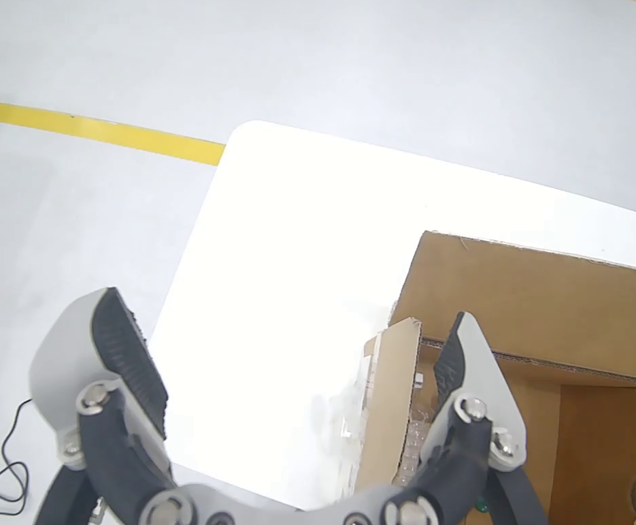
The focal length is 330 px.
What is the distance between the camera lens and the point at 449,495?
0.064 metres

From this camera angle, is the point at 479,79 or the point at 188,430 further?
the point at 479,79

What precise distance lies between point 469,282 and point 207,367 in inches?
15.07

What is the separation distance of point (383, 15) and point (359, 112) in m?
0.549

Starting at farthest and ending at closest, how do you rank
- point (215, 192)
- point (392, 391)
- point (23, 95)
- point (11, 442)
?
point (23, 95) → point (11, 442) → point (215, 192) → point (392, 391)

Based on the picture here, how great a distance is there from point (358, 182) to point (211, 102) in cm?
112.2

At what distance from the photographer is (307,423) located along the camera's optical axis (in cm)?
45.6

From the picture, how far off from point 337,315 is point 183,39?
1643 mm

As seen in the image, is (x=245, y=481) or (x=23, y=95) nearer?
(x=245, y=481)

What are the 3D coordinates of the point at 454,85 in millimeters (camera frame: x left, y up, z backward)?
(-563, 728, -1440)

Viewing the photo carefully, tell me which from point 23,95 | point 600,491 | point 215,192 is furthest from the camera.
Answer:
point 23,95

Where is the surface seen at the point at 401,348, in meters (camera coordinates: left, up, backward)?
(-0.066, -0.067, -0.253)

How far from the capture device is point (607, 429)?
37.7 centimetres

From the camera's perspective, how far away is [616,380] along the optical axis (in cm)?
34.5

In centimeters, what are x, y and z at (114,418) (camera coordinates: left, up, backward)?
(4.8, -3.7, -6.9)

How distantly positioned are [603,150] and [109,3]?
2.356 meters

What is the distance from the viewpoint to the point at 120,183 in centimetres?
129.3

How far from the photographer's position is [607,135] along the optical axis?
137.1 cm

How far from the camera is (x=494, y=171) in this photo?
1308 mm

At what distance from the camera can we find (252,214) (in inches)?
22.12

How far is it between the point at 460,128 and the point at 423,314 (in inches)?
50.21

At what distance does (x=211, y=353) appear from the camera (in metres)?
0.485

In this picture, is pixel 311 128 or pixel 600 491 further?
pixel 311 128
